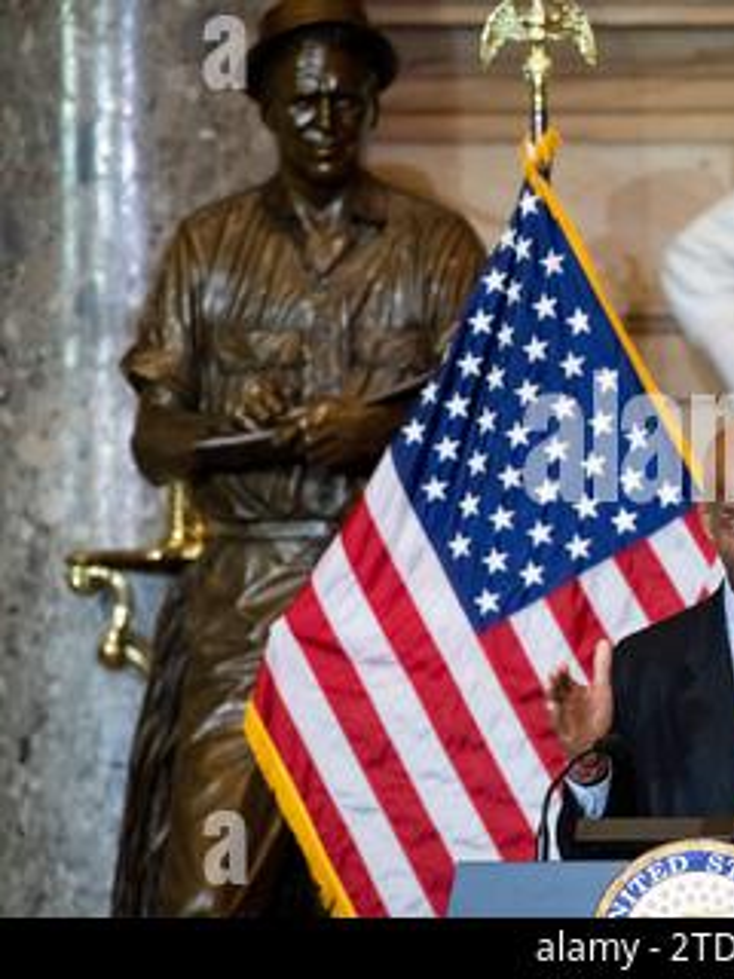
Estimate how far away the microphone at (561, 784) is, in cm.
1150.0
